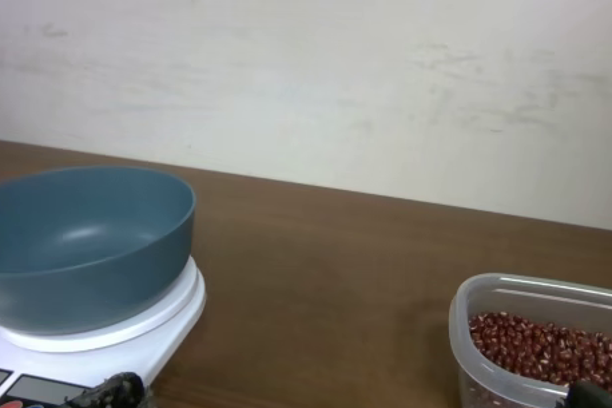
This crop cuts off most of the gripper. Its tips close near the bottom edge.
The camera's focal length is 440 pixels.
> What's the approach-axis offset to the bowl near 63,241 from the fingertips in cm?
26.3
> can u tell if the bowl near 63,241 is left or right of gripper
left
